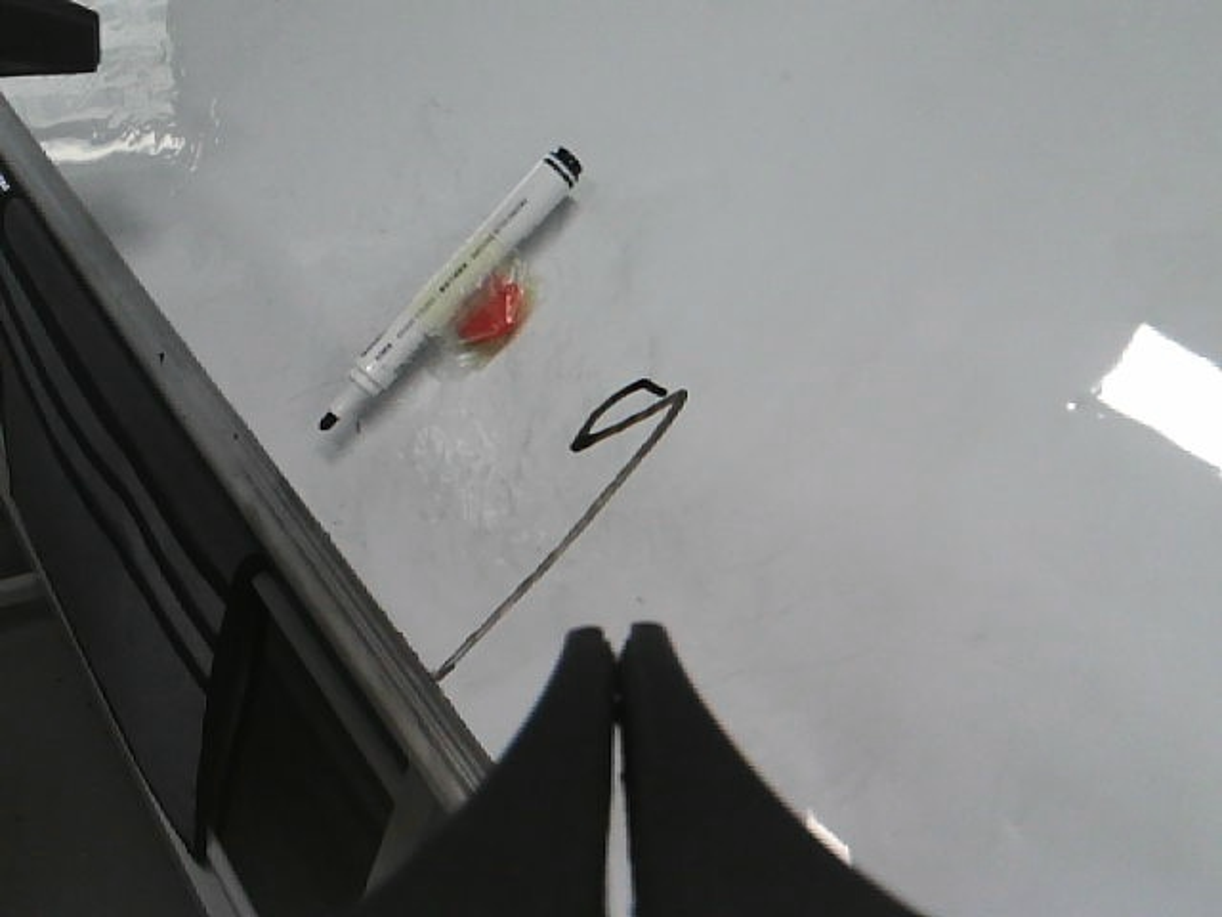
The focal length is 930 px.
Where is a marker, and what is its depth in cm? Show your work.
Position in the image: (554, 176)
Edges: (322, 429), (574, 155)
Size in pixels = √((574 − 322)² + (429 − 155)²) = 372 px
Actual size ≈ 14.3 cm
Distance from the camera = focal length × actual size ÷ size in pixels = 930 × 14.3 ÷ 372 = 35.8 cm
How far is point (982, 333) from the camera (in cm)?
30.0
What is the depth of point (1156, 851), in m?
0.236
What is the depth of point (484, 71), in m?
0.419
